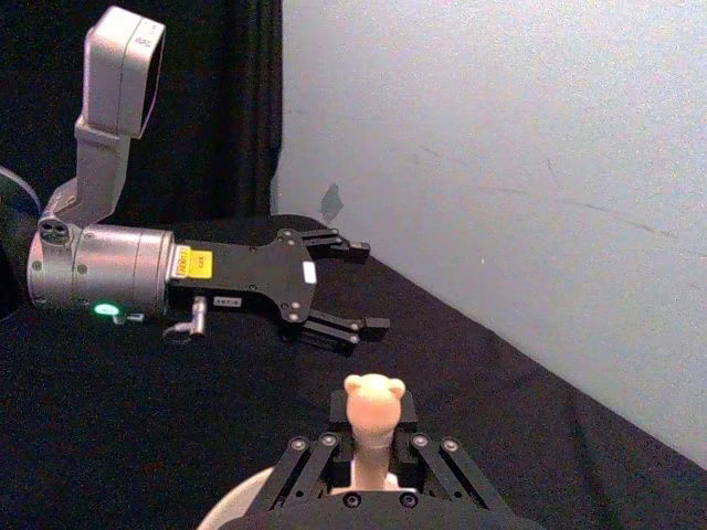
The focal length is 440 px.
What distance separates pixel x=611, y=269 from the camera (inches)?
Roughly 16.1in
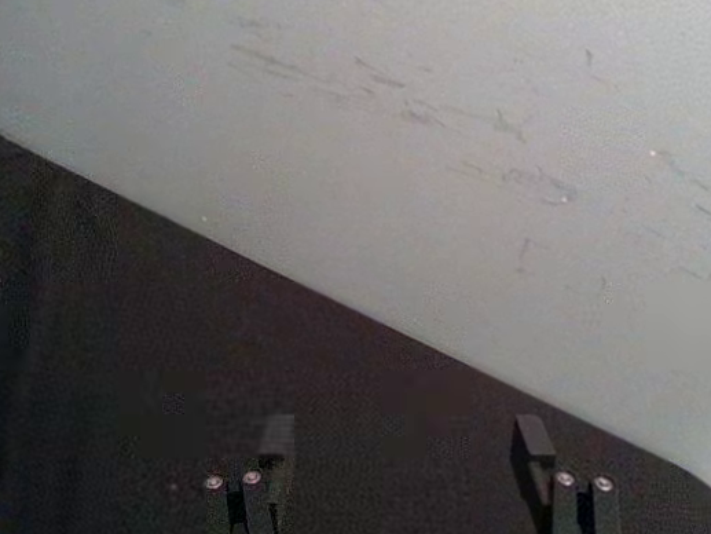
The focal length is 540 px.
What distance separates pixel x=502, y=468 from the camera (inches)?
Roughly 13.8in
